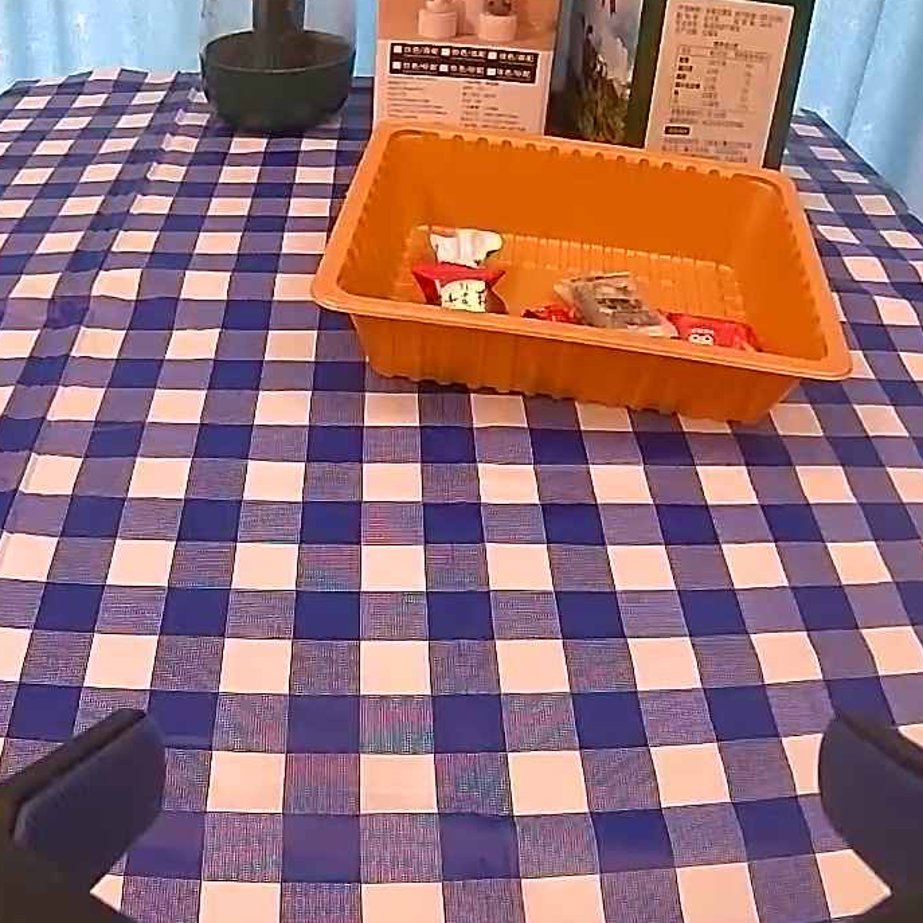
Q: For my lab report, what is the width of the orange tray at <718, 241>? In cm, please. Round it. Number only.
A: 28
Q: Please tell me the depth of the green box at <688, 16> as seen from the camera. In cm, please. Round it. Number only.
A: 61
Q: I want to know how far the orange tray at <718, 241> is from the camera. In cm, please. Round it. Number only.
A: 65
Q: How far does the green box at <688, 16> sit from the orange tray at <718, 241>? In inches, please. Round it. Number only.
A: 6
